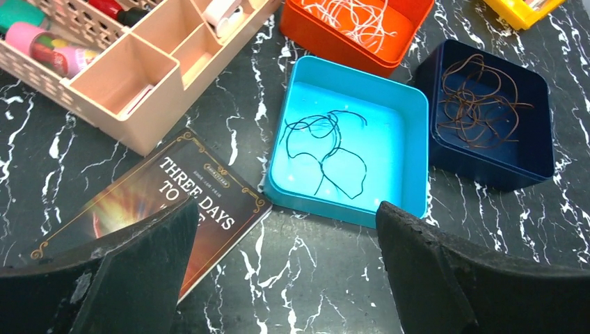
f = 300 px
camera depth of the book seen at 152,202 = 0.33 m
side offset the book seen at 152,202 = left: 0.15 m
